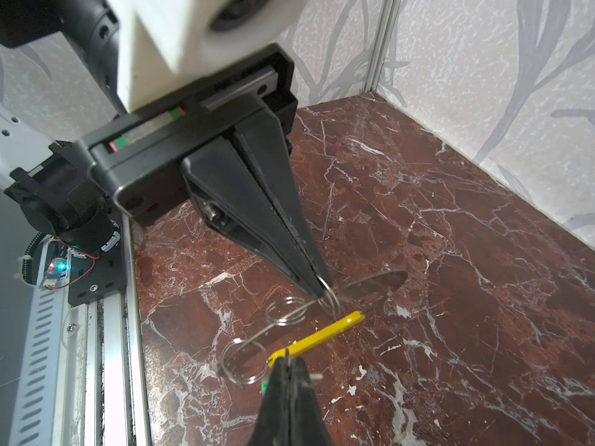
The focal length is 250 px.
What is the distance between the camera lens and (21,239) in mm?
391

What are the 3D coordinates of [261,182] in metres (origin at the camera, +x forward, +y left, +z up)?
(0.108, 0.016, 0.016)

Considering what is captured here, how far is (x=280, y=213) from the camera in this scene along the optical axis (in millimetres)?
110

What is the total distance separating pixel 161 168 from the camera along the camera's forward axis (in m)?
0.093

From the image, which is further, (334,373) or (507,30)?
(507,30)

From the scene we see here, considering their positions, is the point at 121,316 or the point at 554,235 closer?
the point at 121,316

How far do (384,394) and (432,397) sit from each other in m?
0.056

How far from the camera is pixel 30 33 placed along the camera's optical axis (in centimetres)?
12.6

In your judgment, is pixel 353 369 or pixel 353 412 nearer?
pixel 353 412

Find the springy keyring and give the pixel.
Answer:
(300, 316)

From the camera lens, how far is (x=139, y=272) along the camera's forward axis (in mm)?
372

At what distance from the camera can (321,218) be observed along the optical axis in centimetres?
46.0

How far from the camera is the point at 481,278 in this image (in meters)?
0.404

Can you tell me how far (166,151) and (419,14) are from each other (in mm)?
785

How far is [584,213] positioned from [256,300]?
604 mm

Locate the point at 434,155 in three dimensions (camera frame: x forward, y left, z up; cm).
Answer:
(59.6, -31.5, 14.5)

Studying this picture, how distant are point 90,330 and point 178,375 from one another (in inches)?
5.37

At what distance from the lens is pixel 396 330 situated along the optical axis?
0.346 meters
